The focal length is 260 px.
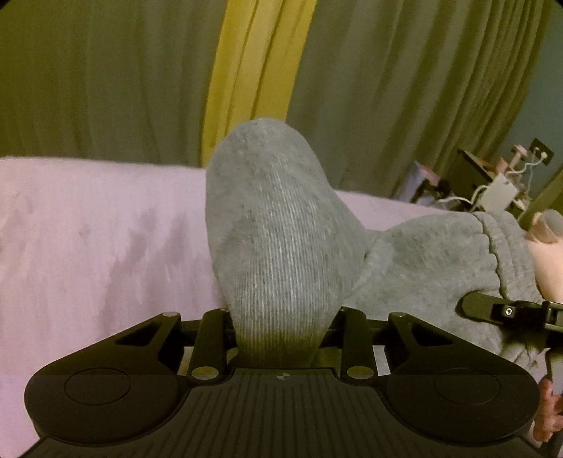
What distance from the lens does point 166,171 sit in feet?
1.30

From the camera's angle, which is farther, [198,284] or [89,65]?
[89,65]

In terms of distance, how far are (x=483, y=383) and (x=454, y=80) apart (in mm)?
1475

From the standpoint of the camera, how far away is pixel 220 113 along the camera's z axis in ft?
3.24

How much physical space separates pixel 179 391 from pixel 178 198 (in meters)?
0.34

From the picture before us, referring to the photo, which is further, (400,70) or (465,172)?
(465,172)

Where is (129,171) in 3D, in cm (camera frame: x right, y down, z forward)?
(-25.6, -10.3, 37.5)

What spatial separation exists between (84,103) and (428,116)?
1629 millimetres

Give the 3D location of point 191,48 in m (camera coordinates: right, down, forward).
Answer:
(-0.334, -0.671, 0.740)

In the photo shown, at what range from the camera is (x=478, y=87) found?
0.95m

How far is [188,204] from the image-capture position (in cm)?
34.8

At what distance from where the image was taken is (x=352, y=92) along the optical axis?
102.7 centimetres

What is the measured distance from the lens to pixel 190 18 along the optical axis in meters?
0.65

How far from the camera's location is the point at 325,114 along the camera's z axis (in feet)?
3.60

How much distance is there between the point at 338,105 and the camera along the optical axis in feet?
3.51

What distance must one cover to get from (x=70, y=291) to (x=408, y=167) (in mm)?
1469

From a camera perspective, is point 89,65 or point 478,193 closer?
point 89,65
